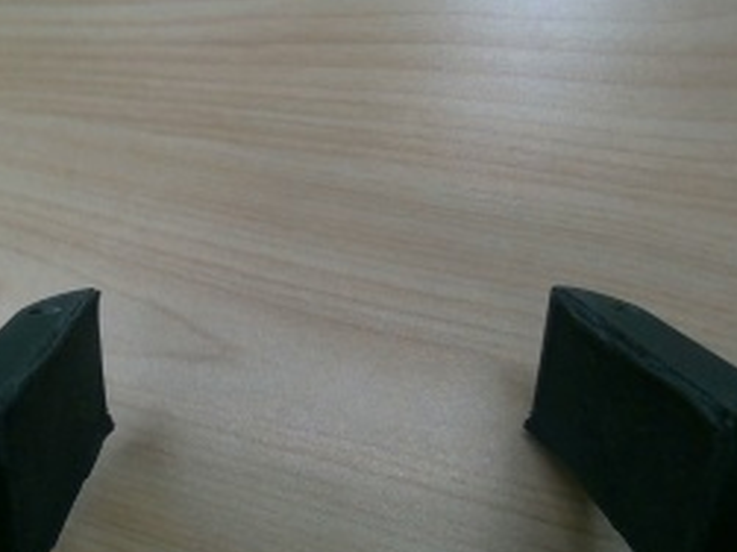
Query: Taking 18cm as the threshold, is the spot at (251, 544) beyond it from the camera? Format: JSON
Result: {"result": false}
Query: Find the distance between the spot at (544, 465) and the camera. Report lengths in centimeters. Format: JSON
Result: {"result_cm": 10.7}
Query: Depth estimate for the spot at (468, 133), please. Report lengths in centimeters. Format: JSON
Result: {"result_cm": 14.4}
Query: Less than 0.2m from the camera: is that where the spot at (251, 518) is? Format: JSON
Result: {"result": true}
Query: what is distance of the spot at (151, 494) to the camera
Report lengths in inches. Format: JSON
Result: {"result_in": 4.0}
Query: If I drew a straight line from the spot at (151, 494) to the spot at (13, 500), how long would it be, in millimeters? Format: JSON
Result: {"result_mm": 43}
